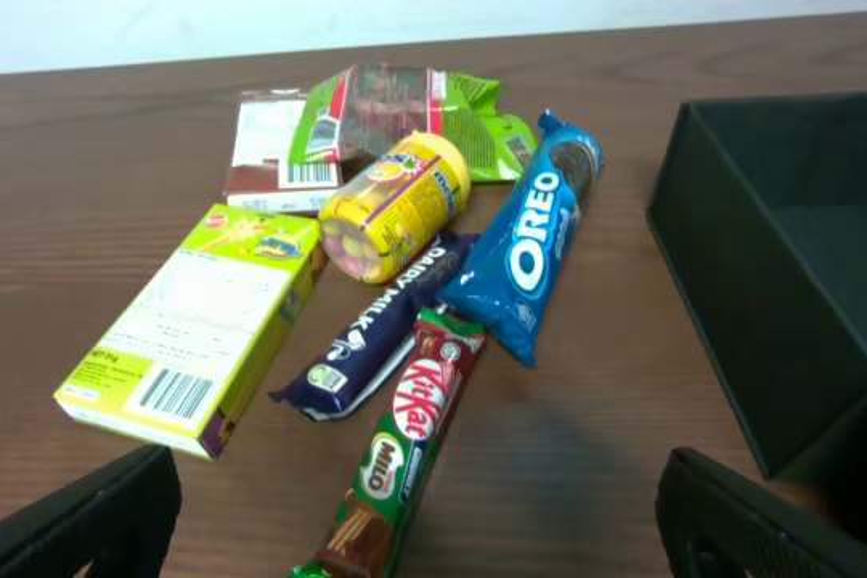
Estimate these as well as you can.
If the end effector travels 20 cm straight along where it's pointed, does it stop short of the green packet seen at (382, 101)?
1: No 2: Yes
2
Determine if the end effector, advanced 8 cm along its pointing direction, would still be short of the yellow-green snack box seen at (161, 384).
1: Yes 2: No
1
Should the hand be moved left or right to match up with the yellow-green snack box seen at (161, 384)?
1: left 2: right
1
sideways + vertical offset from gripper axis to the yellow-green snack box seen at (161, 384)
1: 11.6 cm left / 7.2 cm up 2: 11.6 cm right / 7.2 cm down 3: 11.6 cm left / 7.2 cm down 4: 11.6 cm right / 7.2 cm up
3
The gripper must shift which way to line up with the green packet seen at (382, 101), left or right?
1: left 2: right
1
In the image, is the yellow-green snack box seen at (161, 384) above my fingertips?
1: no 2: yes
2
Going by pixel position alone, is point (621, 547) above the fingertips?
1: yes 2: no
2
